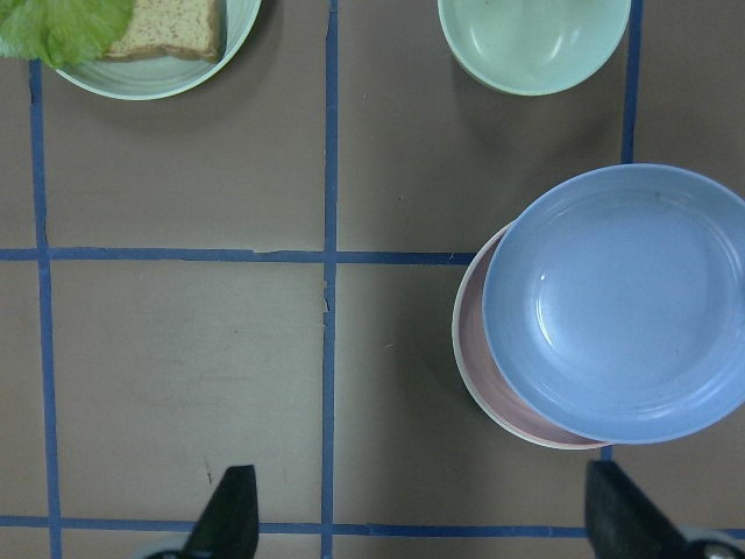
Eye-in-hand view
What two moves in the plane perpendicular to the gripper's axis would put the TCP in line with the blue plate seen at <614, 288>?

Right by 159 mm, then up by 28 mm

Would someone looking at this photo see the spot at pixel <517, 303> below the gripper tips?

No

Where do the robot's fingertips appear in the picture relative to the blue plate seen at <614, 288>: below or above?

Below

